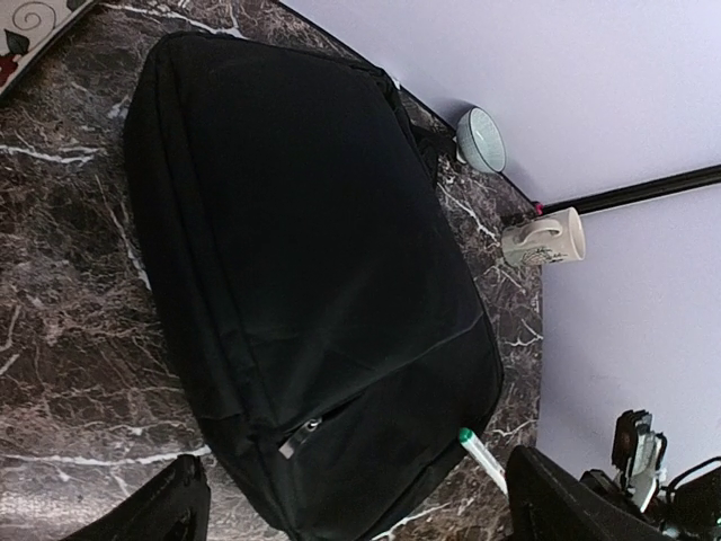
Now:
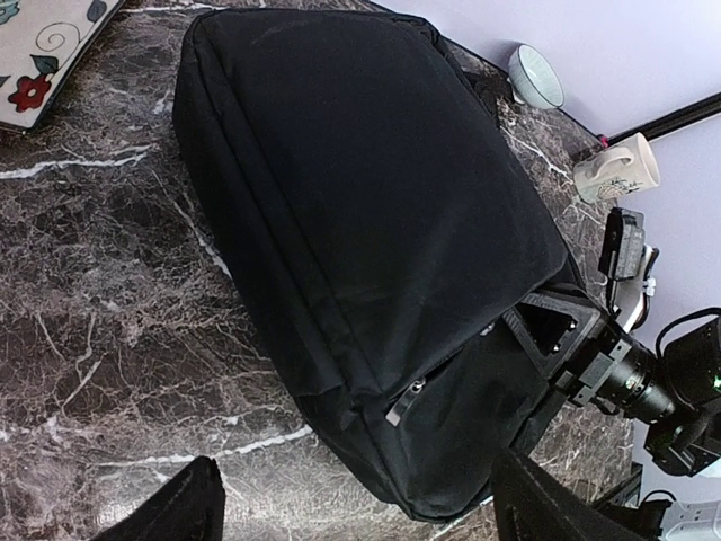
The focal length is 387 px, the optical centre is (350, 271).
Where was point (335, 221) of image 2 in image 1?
[256, 261]
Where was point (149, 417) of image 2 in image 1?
[58, 416]
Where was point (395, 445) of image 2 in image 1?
[287, 477]
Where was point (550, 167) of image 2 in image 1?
[479, 228]
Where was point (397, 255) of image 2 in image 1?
[309, 301]
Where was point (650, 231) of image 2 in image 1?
[570, 299]
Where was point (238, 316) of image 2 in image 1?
[154, 331]
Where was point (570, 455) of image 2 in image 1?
[463, 503]
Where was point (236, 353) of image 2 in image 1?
[147, 367]
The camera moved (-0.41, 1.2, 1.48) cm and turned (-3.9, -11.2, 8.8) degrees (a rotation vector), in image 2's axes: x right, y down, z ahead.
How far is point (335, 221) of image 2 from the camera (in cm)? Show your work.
Match in image 1: (256, 261)
Lens distortion: small
With the camera's turn undone = (256, 261) rotated by (3.9, 11.2, -8.8) degrees = (331, 244)
Parallax in y = 244 − 221 = 23 px
Pixels from centre = 244 − 271 = -27 px
Depth = (focal length × move down − pixels from centre × move ahead) ÷ parallax = (387 × 1.2 − (-27) × 1.48) ÷ 23 = (464.4 − (-39.96)) ÷ 23 = 504.36 ÷ 23 = 21.9 cm
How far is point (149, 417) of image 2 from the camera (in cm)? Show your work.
Match in image 1: (58, 416)
Lens distortion: too large to triangulate
Estimated depth ≈ 23.7 cm
